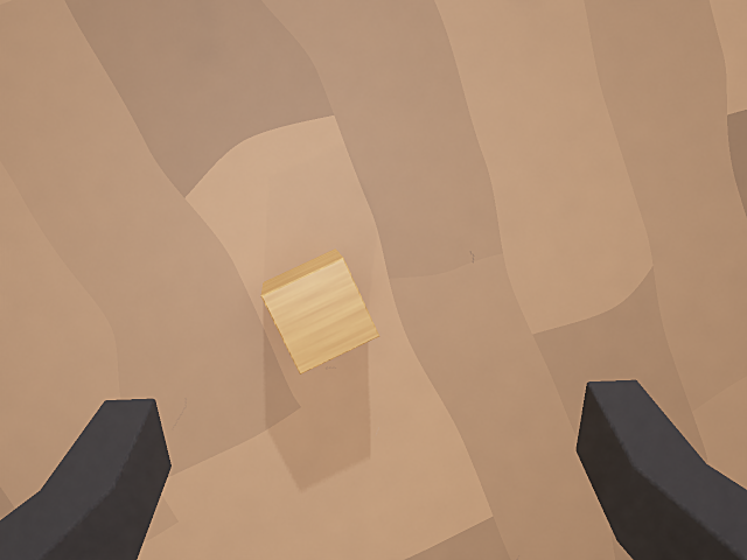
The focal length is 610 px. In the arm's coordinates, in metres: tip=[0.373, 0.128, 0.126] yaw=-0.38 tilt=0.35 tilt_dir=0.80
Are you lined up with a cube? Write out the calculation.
Cube: pixel (318, 310)
Spot straight below the gripper: (336, 333)
Gap right in the picture: about -0.006 m
Gap up in the picture: about 0.013 m
Picture right, in the arm's axes = (cos(yaw), sin(yaw)) = (cos(-0.38), sin(-0.38)) = (0.929, -0.371)
Picture up, in the arm's axes = (-sin(yaw), cos(yaw)) = (0.371, 0.929)
Move = gap right * picture right + gap up * picture up = -0.006 * (0.929, -0.371) + 0.013 * (0.371, 0.929) = (-0.001, 0.014) m
New position = tip + move = (0.373, 0.128) + (-0.001, 0.014) = (0.372, 0.142) m
Length of the move = sqrt((-0.001)^2 + 0.014^2) = 0.014 m
Lined up (within 0.02 m)? 0.014 < 0.02, so yes
